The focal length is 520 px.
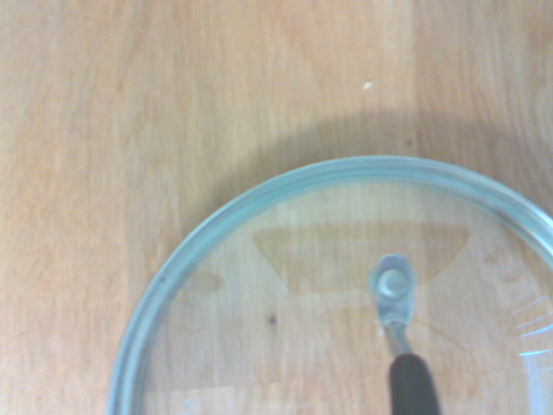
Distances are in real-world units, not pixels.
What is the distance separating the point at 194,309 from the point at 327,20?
110 millimetres

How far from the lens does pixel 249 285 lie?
7.07 inches

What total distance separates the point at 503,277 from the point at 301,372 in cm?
7.6

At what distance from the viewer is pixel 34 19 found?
0.183m

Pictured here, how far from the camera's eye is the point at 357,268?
18.0 centimetres

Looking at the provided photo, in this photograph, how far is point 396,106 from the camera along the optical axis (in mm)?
182

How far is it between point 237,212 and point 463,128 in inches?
3.28

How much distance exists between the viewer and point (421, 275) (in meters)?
0.180

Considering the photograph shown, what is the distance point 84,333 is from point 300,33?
12.8cm

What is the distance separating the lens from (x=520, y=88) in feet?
0.598

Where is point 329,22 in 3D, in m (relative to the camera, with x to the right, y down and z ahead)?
(0.018, -0.062, 0.183)

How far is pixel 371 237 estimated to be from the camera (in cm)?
18.0

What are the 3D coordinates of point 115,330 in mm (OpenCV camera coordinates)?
(-56, 44, 181)

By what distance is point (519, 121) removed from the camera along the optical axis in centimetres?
18.2

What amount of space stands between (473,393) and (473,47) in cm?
11.8

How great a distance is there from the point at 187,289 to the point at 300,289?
0.039m

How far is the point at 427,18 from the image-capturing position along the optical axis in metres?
0.182

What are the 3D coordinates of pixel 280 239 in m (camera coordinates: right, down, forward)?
(0.001, 0.013, 0.180)
